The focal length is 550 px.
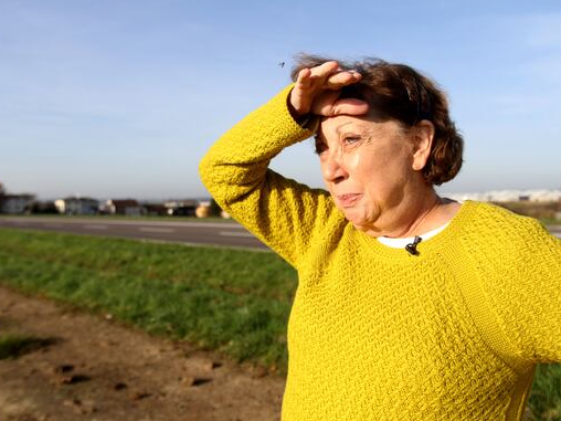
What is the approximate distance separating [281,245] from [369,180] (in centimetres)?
49

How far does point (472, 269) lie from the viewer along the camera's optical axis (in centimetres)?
128

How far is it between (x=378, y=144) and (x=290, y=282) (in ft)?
22.3

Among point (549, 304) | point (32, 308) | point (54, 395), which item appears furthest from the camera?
point (32, 308)

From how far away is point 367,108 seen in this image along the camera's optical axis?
4.72ft

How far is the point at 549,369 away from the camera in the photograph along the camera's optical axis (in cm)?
381

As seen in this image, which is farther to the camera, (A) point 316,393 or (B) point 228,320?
(B) point 228,320

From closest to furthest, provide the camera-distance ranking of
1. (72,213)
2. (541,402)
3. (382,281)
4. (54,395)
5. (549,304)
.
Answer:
(549,304)
(382,281)
(541,402)
(54,395)
(72,213)

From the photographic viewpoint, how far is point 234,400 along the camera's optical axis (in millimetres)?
4093

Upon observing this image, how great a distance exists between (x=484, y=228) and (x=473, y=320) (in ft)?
0.75

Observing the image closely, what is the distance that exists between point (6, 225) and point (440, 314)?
34.1m

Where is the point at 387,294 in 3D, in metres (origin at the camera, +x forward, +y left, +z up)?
(1.41, -0.27, -0.21)

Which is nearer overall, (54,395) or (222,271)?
(54,395)

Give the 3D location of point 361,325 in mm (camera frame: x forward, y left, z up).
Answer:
(1415, -209, -296)

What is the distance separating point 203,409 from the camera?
13.0 ft

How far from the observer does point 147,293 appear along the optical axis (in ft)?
23.5

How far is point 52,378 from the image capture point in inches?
177

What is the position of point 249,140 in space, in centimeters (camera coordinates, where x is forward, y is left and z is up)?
(168, 10, 21)

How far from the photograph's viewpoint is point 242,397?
4146mm

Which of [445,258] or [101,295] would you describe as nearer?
[445,258]

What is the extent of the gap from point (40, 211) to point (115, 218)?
27.4 m

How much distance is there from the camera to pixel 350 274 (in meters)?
1.52

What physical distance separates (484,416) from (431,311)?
279 millimetres
